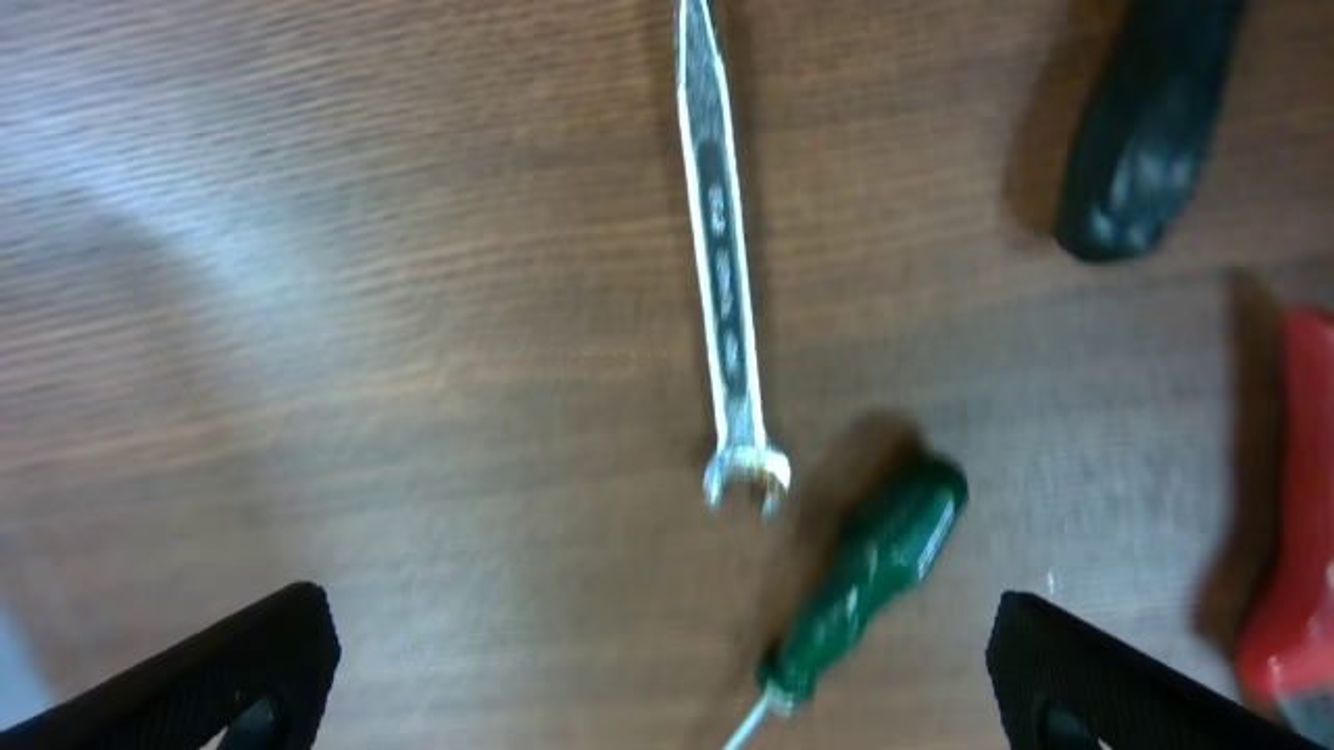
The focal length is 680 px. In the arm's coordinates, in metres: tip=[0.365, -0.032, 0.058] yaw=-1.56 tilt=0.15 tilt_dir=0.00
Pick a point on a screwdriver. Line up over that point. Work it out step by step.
Screwdriver: pixel (897, 534)
Spot straight below the gripper: (661, 441)
Gap right in the picture ≈ 0.052 m
Gap up in the picture ≈ -0.016 m
Picture right, in the arm's axes = (cos(yaw), sin(yaw)) = (cos(-1.56), sin(-1.56)) = (0.011, -1.000)
Picture up, in the arm's axes = (-sin(yaw), cos(yaw)) = (1.000, 0.011)
Move = gap right × picture right + gap up × picture up = 0.052 × (0.011, -1.000) + (-0.016) × (1.000, 0.011) = (-0.015, -0.052) m
Target = tip + move = (0.365, -0.032) + (-0.015, -0.052) = (0.350, -0.084) m
Length of the move = √((-0.015)² + (-0.052)²) = 0.054 m
Lined up before moving (within 0.02 m)? 0.054 ≥ 0.02, so no
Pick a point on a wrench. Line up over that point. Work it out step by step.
Wrench: pixel (747, 461)
Spot straight below the gripper: (661, 441)
Gap right in the picture ≈ 0.020 m
Gap up in the picture ≈ -0.004 m
Picture right, in the arm's axes = (cos(yaw), sin(yaw)) = (cos(-1.56), sin(-1.56)) = (0.011, -1.000)
Picture up, in the arm's axes = (-sin(yaw), cos(yaw)) = (1.000, 0.011)
Move = gap right × picture right + gap up × picture up = 0.020 × (0.011, -1.000) + (-0.004) × (1.000, 0.011) = (-0.004, -0.020) m
Target = tip + move = (0.365, -0.032) + (-0.004, -0.020) = (0.361, -0.052) m
Length of the move = √((-0.004)² + (-0.020)²) = 0.02040 m
Lined up before moving (within 0.02 m)? 0.02040 ≥ 0.02, so no
